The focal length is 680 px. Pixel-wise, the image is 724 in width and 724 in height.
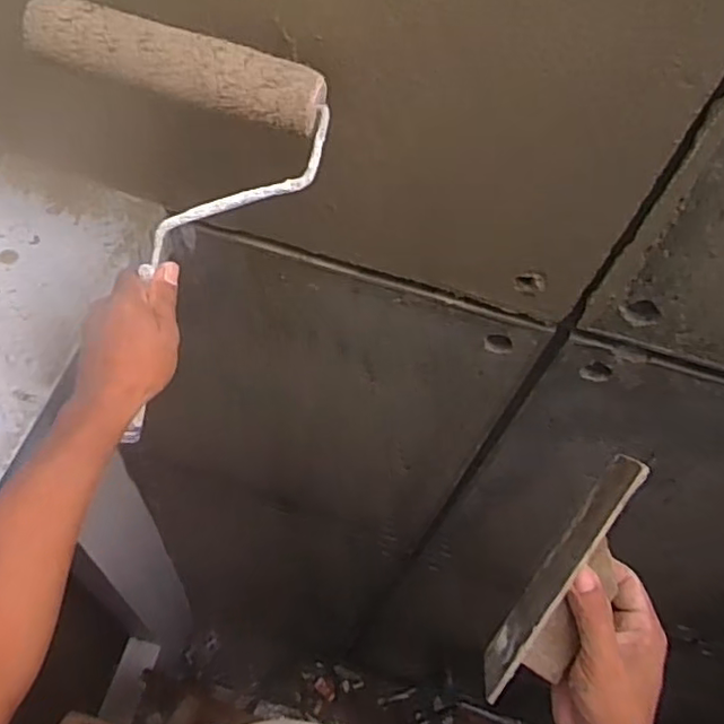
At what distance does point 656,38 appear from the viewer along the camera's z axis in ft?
1.535

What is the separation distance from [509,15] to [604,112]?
0.350 feet

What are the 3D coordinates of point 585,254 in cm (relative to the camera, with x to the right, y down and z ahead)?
(21.1, -10.1, 64.6)

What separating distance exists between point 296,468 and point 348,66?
2.798 ft

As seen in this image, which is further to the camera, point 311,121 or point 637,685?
point 311,121

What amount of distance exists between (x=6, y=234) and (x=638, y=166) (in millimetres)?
596

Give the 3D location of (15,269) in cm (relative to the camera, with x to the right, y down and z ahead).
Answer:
(-33.9, -9.1, 67.0)

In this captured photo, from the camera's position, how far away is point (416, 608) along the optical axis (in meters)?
2.571

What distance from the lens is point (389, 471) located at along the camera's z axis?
1.180m

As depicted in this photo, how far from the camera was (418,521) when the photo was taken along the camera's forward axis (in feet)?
4.148

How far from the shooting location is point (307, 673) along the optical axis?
2693mm

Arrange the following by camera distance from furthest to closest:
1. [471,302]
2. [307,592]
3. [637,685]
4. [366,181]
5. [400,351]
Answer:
1. [307,592]
2. [400,351]
3. [471,302]
4. [366,181]
5. [637,685]

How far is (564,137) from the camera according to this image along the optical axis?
1.823 feet

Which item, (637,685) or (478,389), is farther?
(478,389)

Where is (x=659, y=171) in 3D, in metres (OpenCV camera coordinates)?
(0.239, -0.153, 0.549)

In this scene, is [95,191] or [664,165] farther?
[95,191]

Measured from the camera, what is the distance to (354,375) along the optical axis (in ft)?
3.056

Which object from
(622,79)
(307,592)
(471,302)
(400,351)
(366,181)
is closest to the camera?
(622,79)

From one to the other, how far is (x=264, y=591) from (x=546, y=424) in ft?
6.860

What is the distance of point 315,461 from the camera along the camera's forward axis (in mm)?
1239

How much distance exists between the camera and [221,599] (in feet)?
8.783

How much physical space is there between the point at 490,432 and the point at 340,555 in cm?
181.9

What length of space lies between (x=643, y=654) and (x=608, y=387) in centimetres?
40.4
